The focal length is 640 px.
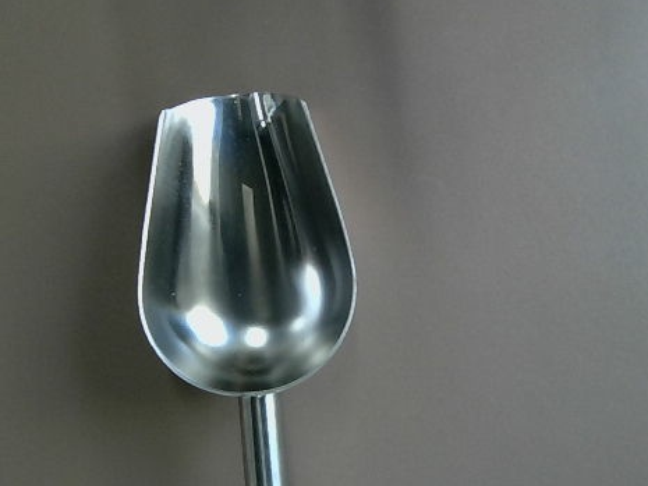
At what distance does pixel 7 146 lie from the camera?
1.075 ft

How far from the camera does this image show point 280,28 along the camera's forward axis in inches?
12.97

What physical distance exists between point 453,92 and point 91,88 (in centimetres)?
18.3

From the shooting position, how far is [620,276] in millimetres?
327

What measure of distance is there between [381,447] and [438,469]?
1.23 inches

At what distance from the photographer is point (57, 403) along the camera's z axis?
1.066 feet

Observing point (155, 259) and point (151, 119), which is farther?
point (151, 119)

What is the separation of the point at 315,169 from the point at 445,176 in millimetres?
68

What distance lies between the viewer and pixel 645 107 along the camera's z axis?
329mm

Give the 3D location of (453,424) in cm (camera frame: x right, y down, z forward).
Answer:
(6.6, 9.2, 32.6)

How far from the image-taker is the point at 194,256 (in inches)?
12.04

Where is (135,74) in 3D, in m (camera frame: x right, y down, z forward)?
(-0.095, -0.085, 0.329)

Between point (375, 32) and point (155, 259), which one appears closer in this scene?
point (155, 259)

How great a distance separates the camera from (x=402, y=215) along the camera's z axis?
1.075 ft

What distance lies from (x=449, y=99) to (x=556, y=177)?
0.067 metres

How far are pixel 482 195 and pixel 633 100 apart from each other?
89 mm

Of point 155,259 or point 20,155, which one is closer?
point 155,259

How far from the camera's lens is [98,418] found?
0.325 metres

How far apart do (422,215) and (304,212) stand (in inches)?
2.45

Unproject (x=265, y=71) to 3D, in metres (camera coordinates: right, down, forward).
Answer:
(-0.030, -0.086, 0.329)

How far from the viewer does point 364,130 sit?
0.328m
